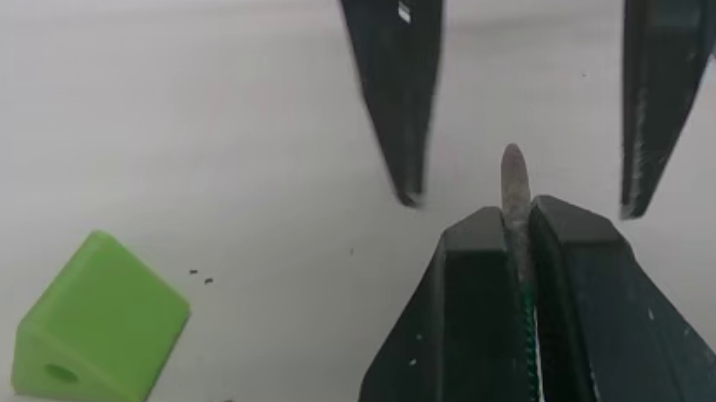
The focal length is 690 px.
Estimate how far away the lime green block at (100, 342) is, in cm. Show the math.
True size ≈ 3.2 cm
Endpoints: (42, 296), (154, 385)
Apparent size = √((154 − 42)² + (385 − 296)²) = 143 px
Depth = focal length × true size ÷ apparent size = 690 × 3.2 ÷ 143 = 15.4 cm
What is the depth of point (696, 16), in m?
0.102
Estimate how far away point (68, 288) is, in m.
0.146
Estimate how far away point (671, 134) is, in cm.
10.4
